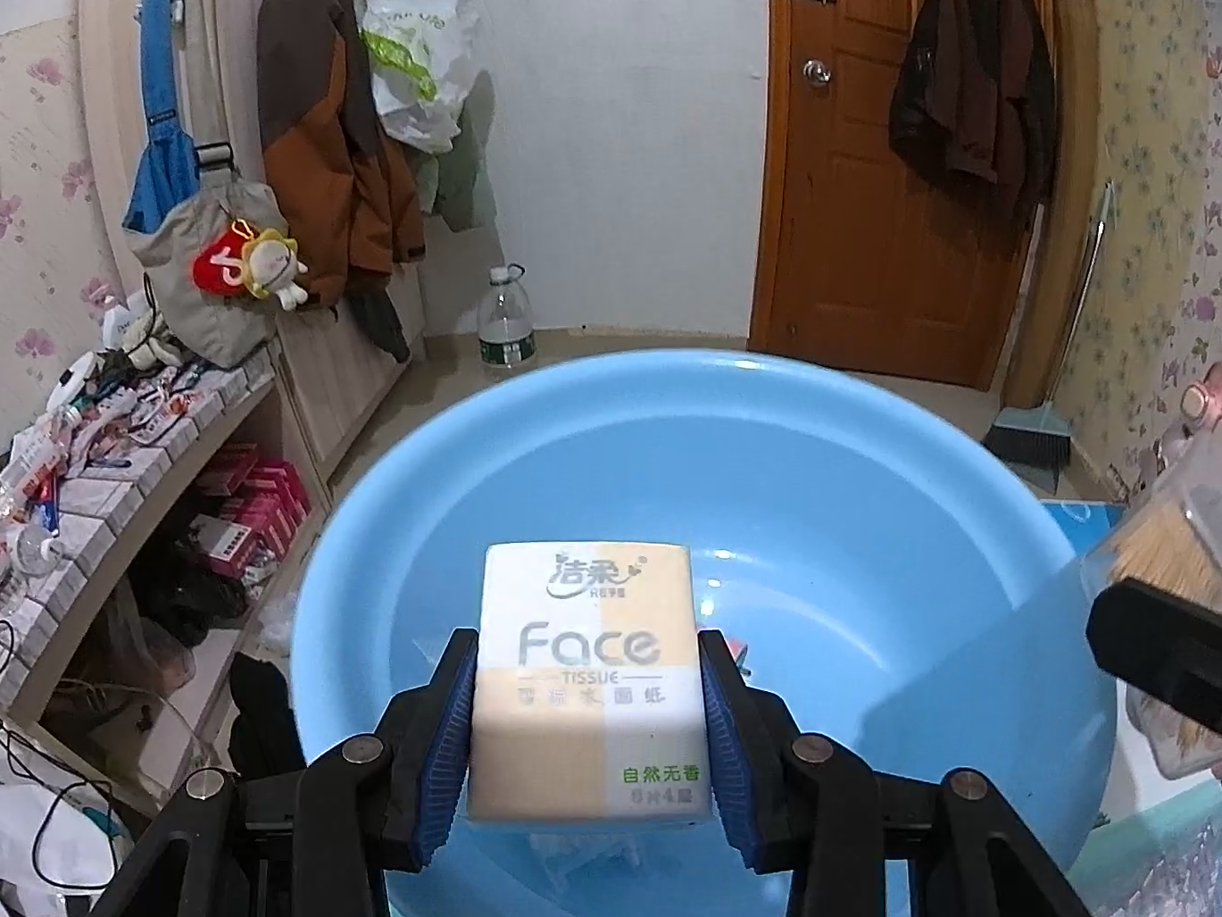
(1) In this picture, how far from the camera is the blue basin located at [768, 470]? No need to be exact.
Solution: 24 cm.
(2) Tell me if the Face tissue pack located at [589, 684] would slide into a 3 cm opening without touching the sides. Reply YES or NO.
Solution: NO.
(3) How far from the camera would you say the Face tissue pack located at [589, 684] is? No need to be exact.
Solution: 10 cm.
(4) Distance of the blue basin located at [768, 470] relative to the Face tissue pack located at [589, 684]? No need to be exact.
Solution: 17 cm.
